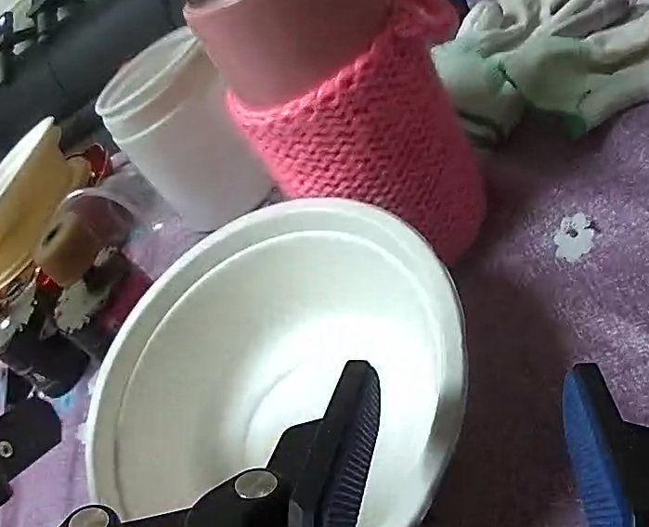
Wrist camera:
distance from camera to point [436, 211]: 21.9 centimetres
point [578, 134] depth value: 23.9 centimetres
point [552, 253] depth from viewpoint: 21.6 centimetres
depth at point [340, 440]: 9.5 centimetres
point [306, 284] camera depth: 22.7 centimetres
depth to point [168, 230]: 39.5 centimetres
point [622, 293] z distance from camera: 18.7 centimetres
